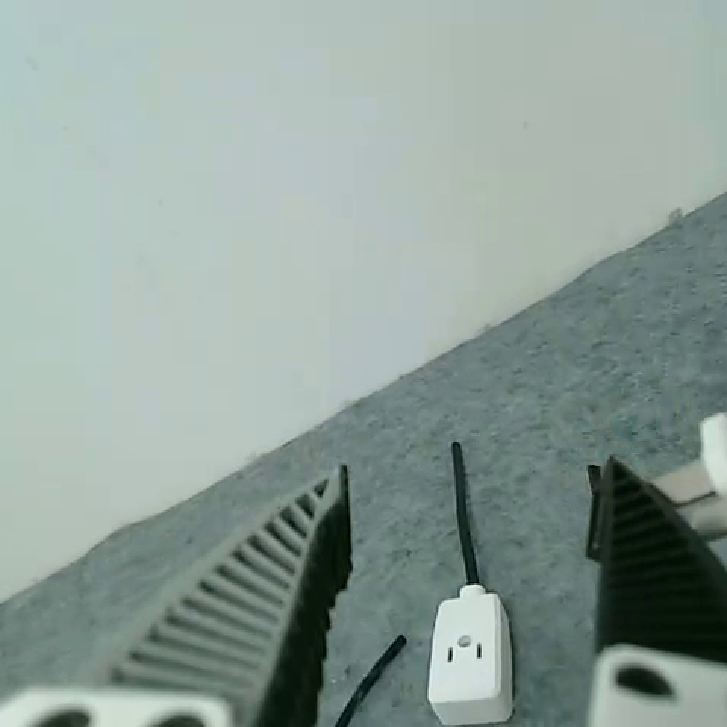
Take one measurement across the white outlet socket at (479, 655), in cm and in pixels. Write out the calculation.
Physical span ≈ 3.2 cm
Opposite edges: (430, 655), (511, 655)
Span in the image = 511 − 430 = 81 px
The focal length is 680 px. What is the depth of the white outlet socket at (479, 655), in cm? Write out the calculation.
Distance from the camera = focal length × physical span / span in the image = 680 × 3.2 / 81 = 26.9 cm
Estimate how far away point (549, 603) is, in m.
0.301
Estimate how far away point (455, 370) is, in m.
0.503
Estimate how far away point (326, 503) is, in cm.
11.1
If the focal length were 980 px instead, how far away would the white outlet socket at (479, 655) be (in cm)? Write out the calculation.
Distance from the camera = focal length × physical span / span in the image = 980 × 3.2 / 81 = 38.7 cm
